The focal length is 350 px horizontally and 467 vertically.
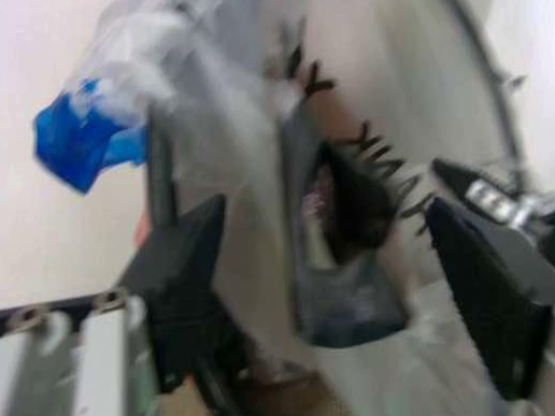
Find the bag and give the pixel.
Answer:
(225, 96)

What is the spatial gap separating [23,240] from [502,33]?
0.732 meters

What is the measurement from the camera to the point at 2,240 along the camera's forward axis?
48.5cm

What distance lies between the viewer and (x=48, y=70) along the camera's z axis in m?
0.415

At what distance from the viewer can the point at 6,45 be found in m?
0.399

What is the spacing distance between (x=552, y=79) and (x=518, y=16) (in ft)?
0.426

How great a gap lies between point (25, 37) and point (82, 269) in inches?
9.51

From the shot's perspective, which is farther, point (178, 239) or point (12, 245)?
point (12, 245)

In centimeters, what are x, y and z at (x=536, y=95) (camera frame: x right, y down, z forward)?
(45.1, -14.8, 58.2)

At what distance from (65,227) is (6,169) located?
0.083m

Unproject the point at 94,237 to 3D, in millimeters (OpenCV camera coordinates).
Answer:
(-257, 31, 507)

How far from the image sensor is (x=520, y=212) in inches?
7.86

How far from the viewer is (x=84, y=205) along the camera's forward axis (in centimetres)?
48.6

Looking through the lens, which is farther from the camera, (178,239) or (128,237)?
(128,237)

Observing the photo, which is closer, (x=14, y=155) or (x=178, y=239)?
(x=178, y=239)

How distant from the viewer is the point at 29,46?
402mm

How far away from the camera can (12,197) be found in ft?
1.525

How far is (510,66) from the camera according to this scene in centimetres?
55.0
